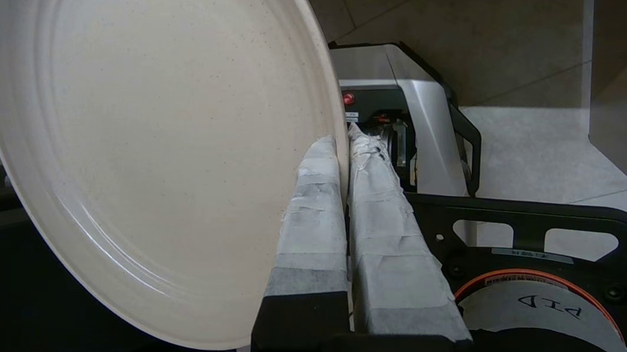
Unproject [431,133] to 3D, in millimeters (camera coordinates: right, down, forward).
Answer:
(279, -99, 878)

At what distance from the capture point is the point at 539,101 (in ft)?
3.186

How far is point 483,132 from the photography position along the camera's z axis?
105.5 centimetres

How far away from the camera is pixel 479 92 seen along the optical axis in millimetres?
1026

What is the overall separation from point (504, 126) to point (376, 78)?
1.329ft

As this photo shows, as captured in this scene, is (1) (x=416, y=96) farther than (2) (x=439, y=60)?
No

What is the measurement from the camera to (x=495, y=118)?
1029mm

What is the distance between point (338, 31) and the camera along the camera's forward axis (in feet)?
3.733

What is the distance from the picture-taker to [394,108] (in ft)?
2.939

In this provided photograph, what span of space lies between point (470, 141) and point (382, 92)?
24.0 centimetres

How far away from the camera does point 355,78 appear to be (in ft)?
3.038

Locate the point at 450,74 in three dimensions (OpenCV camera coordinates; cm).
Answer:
(38.6, -28.5, 104.2)

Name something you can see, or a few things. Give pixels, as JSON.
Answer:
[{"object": "plate", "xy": [158, 140]}]

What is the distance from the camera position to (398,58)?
86.5cm

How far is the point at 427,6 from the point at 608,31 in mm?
426

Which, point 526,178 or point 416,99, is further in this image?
point 526,178

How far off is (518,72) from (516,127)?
149mm
